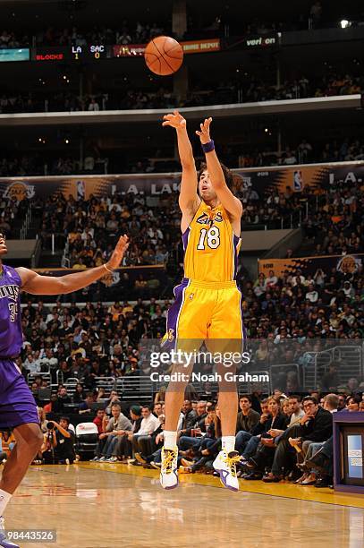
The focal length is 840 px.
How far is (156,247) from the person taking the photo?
31656mm

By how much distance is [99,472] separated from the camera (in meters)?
17.8

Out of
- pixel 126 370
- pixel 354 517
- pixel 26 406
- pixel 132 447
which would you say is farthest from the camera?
pixel 126 370

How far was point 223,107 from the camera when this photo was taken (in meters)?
35.2

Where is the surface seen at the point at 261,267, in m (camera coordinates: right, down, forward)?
(2.86, -0.24, 30.08)

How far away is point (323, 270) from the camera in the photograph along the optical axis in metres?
28.1

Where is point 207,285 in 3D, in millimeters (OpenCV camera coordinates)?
(219, 98, 7320)

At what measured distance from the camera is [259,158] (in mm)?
36031

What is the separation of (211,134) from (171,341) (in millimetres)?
32578

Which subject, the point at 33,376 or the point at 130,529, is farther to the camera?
the point at 33,376

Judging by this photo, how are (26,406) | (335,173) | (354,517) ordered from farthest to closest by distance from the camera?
(335,173)
(354,517)
(26,406)

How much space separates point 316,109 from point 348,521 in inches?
1079

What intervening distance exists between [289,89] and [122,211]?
8.98 metres

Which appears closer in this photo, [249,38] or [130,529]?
[130,529]

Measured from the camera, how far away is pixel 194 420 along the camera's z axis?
17344 mm

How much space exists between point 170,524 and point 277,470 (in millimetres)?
4891

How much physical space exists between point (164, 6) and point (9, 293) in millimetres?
32512

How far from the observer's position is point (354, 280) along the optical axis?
85.7 feet

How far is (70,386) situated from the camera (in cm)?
2411

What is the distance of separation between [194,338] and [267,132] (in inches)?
1253

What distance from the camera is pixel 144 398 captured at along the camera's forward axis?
22609 mm

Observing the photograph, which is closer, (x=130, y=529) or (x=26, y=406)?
(x=26, y=406)

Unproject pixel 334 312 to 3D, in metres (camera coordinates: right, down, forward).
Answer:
(4.46, 1.14, 24.56)
